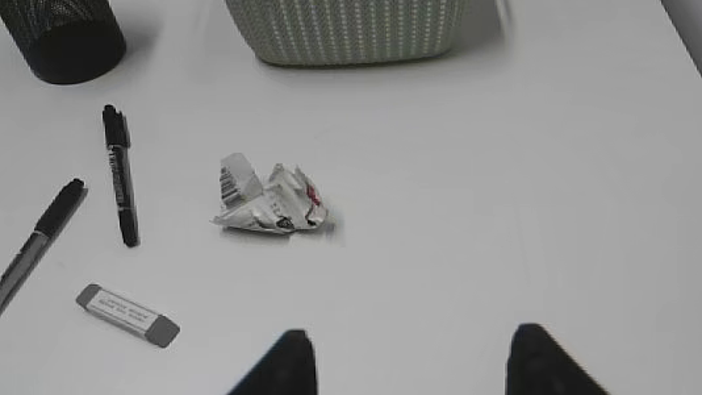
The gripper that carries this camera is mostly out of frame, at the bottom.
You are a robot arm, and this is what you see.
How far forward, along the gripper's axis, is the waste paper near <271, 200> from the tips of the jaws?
28.4 centimetres
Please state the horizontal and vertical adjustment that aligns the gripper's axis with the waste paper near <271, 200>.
Left 8.6 centimetres, down 7.0 centimetres
